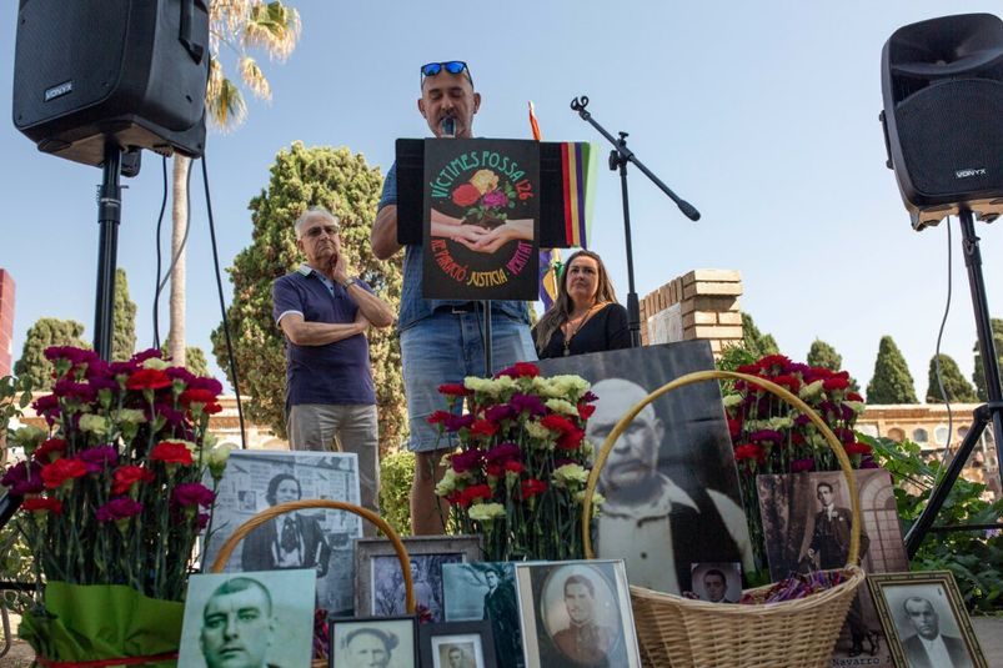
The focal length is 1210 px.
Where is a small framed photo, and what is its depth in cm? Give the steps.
Pixel: (422, 572)
Opposite edges: (355, 591), (480, 548)
Size in the image = √((480 - 355)² + (591 - 548)²) = 132 px
True size ≈ 26.8 cm
Depth = focal length × true size / size in the image = 1210 × 26.8 / 132 = 245.7 cm
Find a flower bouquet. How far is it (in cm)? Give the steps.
Pixel: (788, 430)
Opposite edges: (756, 562), (823, 367)
Size in the image = √((823 - 756)² + (562 - 367)²) = 206 px
True size ≈ 47.8 cm
Depth = focal length × true size / size in the image = 1210 × 47.8 / 206 = 280.8 cm
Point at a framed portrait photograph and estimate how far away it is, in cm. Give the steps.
Pixel: (662, 466)
Opposite edges: (635, 348), (692, 588)
Size in the image = √((692 - 635)² + (588 - 348)²) = 247 px
True size ≈ 55.5 cm
Depth = focal length × true size / size in the image = 1210 × 55.5 / 247 = 271.9 cm
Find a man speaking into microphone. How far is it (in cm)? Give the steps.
Pixel: (442, 322)
Opposite edges: (439, 532), (450, 60)
Size in the image = √((450 - 439)² + (532 - 60)²) = 472 px
True size ≈ 131.7 cm
Depth = focal length × true size / size in the image = 1210 × 131.7 / 472 = 337.6 cm
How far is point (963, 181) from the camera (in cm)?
343.0
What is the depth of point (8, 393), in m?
3.284
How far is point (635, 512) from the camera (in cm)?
267.6
